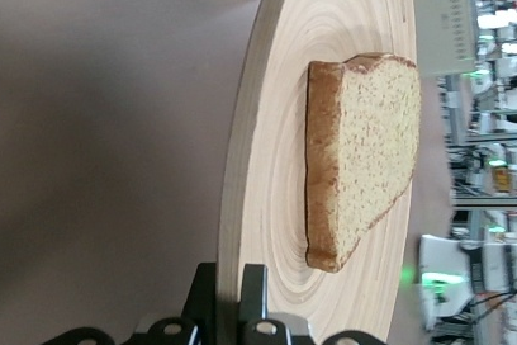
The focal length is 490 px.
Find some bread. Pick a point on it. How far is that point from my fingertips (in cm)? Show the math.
Where the fingertips would meet: pixel (230, 311), depth ≈ 16.4 cm
Bread: pixel (363, 123), depth ≈ 27.8 cm
Ahead = object depth − fingertip depth = 27.8 − 16.4 = 11.4 cm
Right of the fingertips ≈ 6.8 cm
Down from the fingertips ≈ -6.4 cm
Straight-line distance = √(ahead² + right² + down²) = √(11.4² + 6.8² + (-6.4)²) = 14.7 cm
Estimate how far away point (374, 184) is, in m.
0.305
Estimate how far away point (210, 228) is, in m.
0.421
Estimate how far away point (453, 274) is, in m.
1.149
